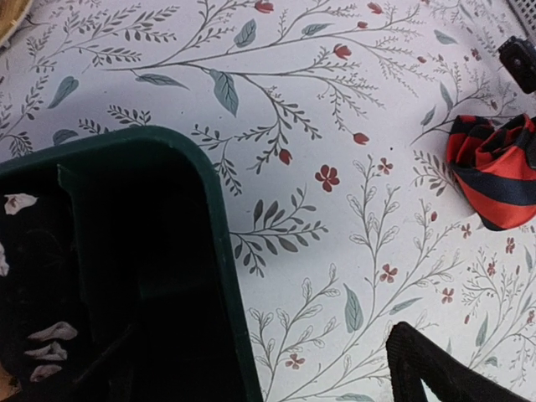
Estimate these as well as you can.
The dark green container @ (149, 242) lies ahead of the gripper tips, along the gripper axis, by 3 in.
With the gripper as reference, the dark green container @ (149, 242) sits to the left.
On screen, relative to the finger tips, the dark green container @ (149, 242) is higher.
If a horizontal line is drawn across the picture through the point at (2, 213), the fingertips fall below it.
